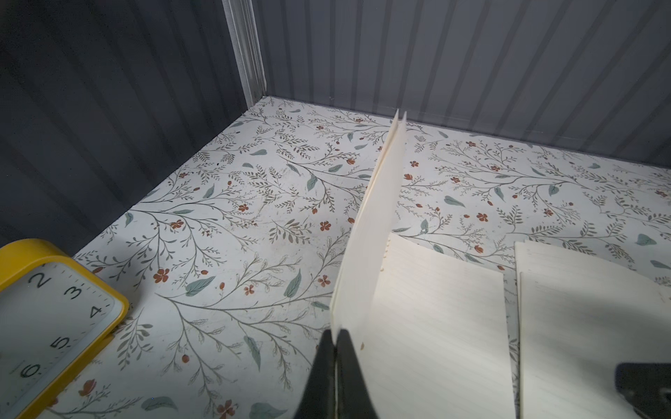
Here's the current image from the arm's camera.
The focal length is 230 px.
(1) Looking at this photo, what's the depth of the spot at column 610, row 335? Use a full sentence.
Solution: Along the camera's viewing axis, the spot at column 610, row 335 is 240 mm out.
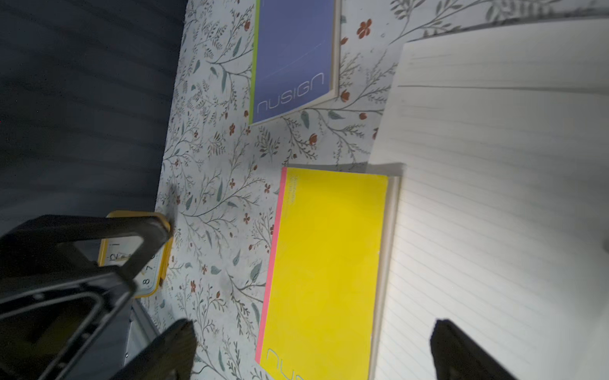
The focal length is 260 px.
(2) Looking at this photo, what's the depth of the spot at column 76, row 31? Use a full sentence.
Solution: Along the camera's viewing axis, the spot at column 76, row 31 is 504 mm out.
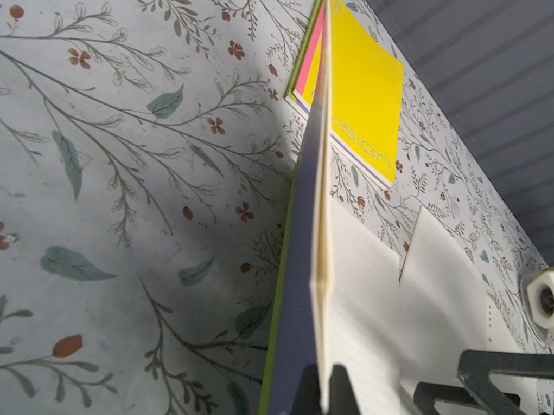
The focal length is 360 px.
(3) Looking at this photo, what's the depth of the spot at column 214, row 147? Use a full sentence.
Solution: Along the camera's viewing axis, the spot at column 214, row 147 is 261 mm out.
